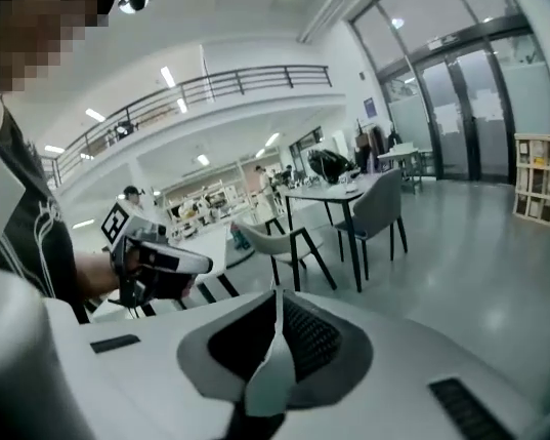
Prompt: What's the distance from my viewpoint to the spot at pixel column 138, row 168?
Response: 2.49 m

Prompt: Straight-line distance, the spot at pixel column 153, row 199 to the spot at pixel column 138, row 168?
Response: 0.72 m

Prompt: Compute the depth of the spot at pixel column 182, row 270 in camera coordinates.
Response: 0.19 m

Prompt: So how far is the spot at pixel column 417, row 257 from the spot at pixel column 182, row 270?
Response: 1.61 m

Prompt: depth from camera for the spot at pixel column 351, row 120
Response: 3.50 m

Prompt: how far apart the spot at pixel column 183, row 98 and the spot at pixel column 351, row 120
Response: 4.17 m

